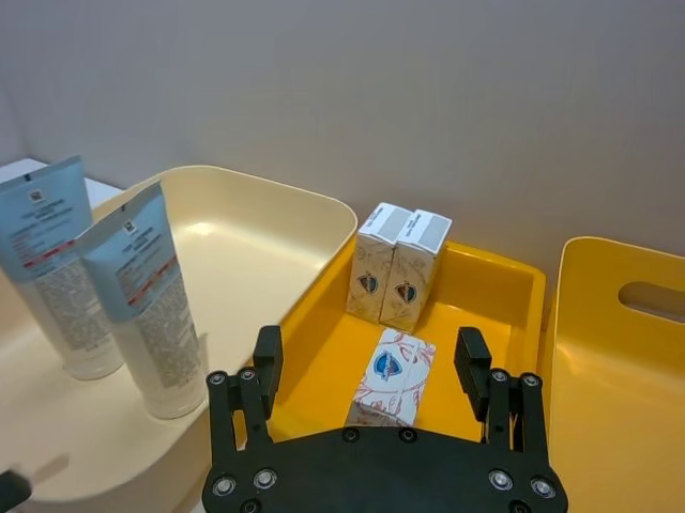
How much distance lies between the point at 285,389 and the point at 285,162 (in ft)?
0.81

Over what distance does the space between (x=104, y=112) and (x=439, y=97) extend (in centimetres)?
43.9

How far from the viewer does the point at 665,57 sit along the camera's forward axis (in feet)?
0.91

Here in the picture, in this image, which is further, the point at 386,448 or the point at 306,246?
the point at 306,246

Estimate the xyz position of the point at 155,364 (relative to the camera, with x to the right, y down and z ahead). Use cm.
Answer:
(-12.6, 7.3, 28.1)

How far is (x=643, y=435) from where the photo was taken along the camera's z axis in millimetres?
336

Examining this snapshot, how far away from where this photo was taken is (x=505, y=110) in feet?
1.10

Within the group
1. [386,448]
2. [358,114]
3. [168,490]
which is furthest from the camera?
[358,114]

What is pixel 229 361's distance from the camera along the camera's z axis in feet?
1.22

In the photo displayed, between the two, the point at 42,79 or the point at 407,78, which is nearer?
the point at 407,78

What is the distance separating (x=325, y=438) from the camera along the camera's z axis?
0.395 feet

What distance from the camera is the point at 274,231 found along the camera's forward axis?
509mm

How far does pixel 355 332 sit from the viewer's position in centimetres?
40.2

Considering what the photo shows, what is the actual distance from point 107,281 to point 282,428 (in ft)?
0.41

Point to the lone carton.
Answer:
(395, 374)

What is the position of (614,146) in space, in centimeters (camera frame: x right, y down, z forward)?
(20.5, -8.3, 31.6)

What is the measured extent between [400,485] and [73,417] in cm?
31.3

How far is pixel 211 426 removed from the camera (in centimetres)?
13.0
